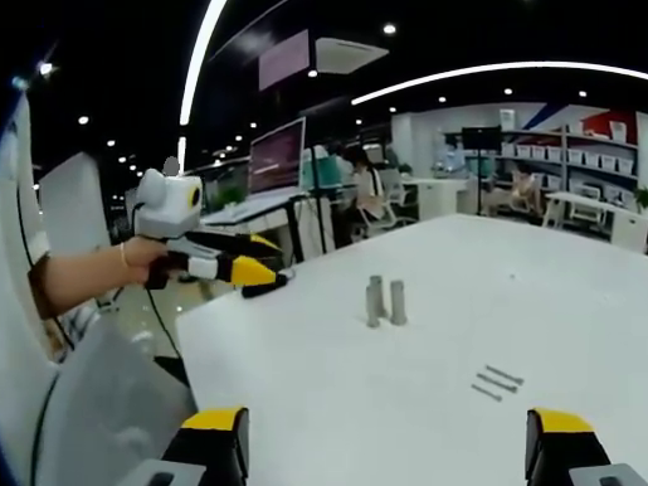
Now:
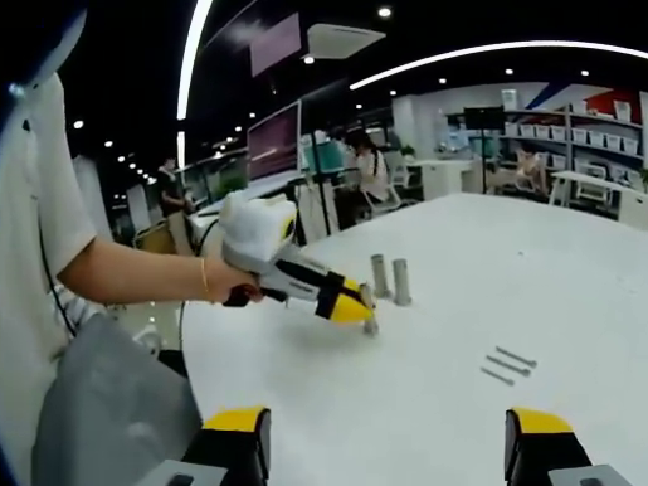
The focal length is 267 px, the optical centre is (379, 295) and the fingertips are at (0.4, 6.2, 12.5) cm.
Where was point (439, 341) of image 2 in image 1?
[432, 359]
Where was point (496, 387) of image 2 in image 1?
[485, 403]
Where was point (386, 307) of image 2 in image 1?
[382, 326]
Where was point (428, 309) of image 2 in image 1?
[422, 327]
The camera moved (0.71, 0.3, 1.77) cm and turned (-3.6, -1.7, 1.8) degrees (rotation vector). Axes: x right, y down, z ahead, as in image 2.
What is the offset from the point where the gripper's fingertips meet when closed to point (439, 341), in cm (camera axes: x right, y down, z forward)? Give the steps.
Match in image 1: (432, 359)
Lens distortion: small
With the camera's turn undone = (432, 359) rotated by (3.6, 1.7, -1.8) degrees = (441, 340)
Shift in x = 441 - 439 = 2 px, too small to triangulate
Estimated depth ≈ 30.4 cm
Right of the camera ≈ 7.0 cm
Down from the camera ≈ 5.4 cm
Offset = (right, down, depth) - fingertips = (7.0, 5.4, 30.4) - (0.4, 6.2, 12.5) = (6.6, -0.8, 17.9) cm
Would the fingertips close on that exact spot? no
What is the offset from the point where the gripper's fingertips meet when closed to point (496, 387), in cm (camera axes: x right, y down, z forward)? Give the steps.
Match in image 1: (485, 403)
Lens distortion: too large to triangulate
Estimated depth ≈ 23.3 cm
Right of the camera ≈ 11.4 cm
Down from the camera ≈ 9.0 cm
Offset = (right, down, depth) - fingertips = (11.4, 9.0, 23.3) - (0.4, 6.2, 12.5) = (11.0, 2.8, 10.8) cm
Would the fingertips close on that exact spot? no
